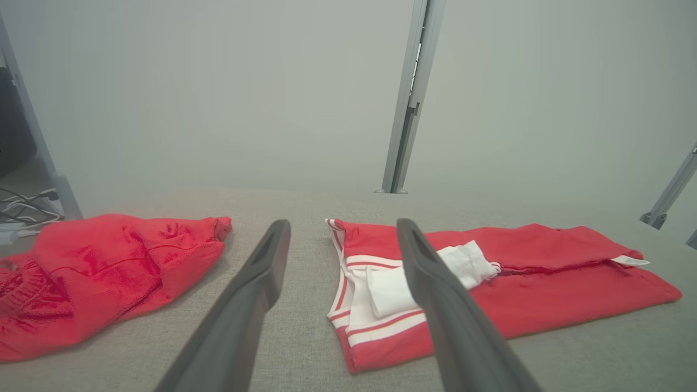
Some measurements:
Range to point <322, 103>?
Answer: 69.1 cm, roughly.
Depth estimate for point <249, 133>, please.
Answer: It's about 71.4 cm away.
Which is farther out, point <527, 170> or point <74, 330>?
Answer: Looks like point <527, 170>.
Distance of point <512, 161> from camera < 100 cm?
Answer: Yes.
What's the depth of point <173, 231> in this frame?
Answer: Point <173, 231> sits about 26.6 cm away.
Measure point <527, 170> to point <249, 133>, straight line.
Answer: They're about 83.3 cm apart.
What's the z-distance of point <308, 142> from the camera?
Answer: Somewhere near 73.8 cm.
